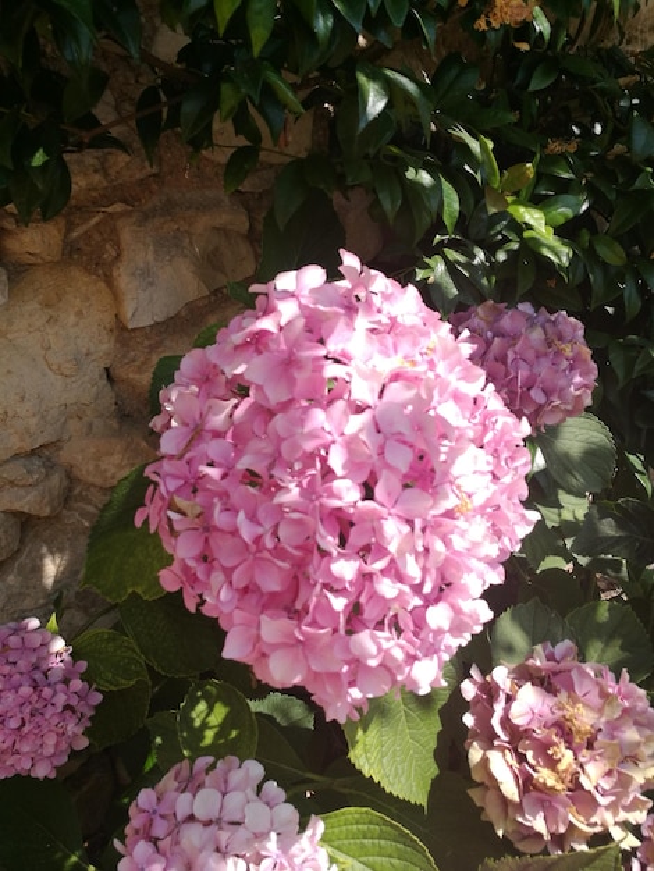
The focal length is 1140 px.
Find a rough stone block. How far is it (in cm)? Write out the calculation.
Pixel: (178, 253)
Endpoints: (117, 301), (240, 208)
Span in the image = sqrt((240 - 117)^2 + (301 - 208)^2) = 154 px
Physical span: about 12.2 cm
Distance = focal length * physical span / span in the image = 1140 * 12.2 / 154 = 90.3 cm
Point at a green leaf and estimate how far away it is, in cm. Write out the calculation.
Pixel: (561, 861)
Endpoints: (479, 867), (621, 859)
Span in the image = sqrt((621 - 479)^2 + (867 - 859)^2) = 142 px
Physical span: about 8.5 cm
Distance = focal length * physical span / span in the image = 1140 * 8.5 / 142 = 68.2 cm
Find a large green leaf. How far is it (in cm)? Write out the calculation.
Pixel: (124, 547)
Endpoints: (121, 600), (134, 469)
Span in the image = sqrt((134 - 121)^2 + (600 - 469)^2) = 132 px
Physical span: about 8.7 cm
Distance = focal length * physical span / span in the image = 1140 * 8.7 / 132 = 75.1 cm
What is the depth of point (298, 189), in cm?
86.6
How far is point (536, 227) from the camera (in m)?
0.925
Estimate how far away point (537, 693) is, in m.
0.732
